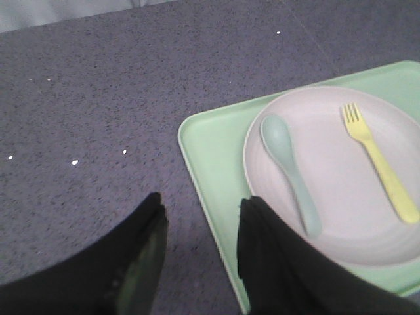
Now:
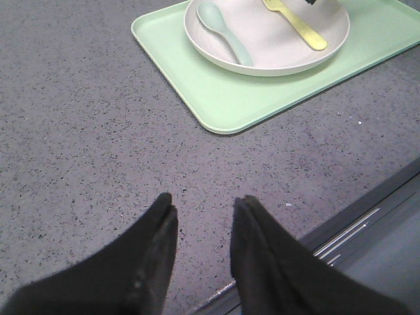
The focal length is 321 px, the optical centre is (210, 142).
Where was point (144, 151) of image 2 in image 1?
out of view
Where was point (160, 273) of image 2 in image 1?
on the gripper
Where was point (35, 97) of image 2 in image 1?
[50, 220]
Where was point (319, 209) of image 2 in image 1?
out of view
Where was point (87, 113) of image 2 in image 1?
hidden
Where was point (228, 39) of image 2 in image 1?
[296, 188]
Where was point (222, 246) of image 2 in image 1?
out of view
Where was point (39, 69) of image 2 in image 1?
[61, 172]
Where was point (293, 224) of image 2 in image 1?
out of view
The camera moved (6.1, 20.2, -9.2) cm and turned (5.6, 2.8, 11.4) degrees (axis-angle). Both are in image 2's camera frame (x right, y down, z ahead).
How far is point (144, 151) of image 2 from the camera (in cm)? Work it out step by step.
Match in image 1: out of view, so can't triangulate
Depth by eye ≈ 35.0 cm
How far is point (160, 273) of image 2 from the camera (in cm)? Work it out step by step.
Match in image 1: it moves with the camera, so can't triangulate
Depth by eye ≈ 9.0 cm
